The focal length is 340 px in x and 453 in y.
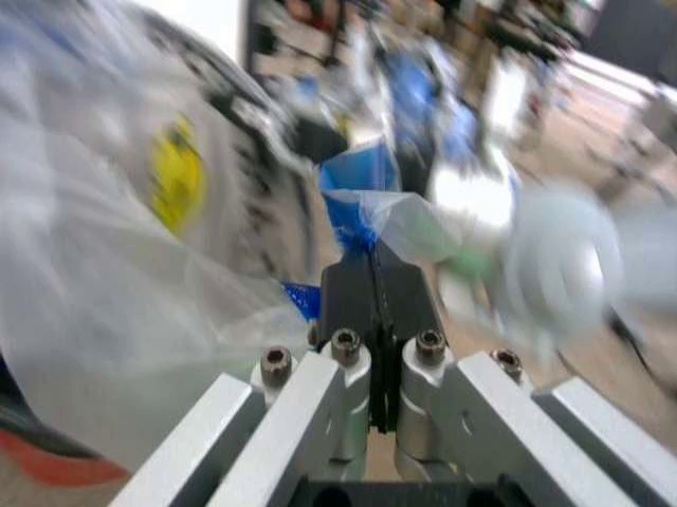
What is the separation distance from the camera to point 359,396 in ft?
0.292

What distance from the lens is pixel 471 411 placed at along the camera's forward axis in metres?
0.072

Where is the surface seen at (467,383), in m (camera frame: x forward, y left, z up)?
(0.073, -0.028, -0.020)

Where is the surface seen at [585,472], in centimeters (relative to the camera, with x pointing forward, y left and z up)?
(5.6, -4.1, -2.6)

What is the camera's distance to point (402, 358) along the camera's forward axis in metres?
0.091

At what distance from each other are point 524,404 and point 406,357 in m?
0.030

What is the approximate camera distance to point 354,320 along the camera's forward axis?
10.1cm

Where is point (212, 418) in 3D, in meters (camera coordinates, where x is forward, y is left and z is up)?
(0.070, 0.025, -0.025)

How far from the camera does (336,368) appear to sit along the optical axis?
0.077 m

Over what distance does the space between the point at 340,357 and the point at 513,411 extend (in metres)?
0.040

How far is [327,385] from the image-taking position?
7.3 cm

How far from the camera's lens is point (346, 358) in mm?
87

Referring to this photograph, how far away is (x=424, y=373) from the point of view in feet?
0.283

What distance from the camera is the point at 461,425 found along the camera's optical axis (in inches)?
2.99
